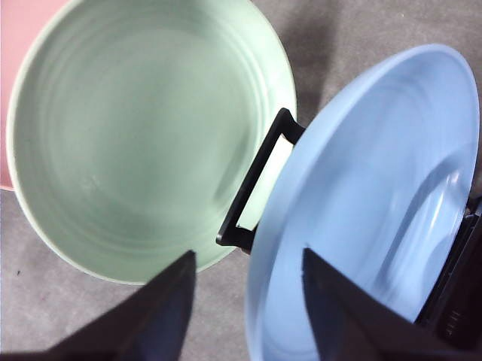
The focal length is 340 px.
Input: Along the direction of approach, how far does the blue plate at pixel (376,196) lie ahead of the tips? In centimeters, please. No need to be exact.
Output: around 8 centimeters
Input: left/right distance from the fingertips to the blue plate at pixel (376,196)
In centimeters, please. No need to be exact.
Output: 8 centimeters to the right
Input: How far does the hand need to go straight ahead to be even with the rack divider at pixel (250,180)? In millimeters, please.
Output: around 111 millimeters
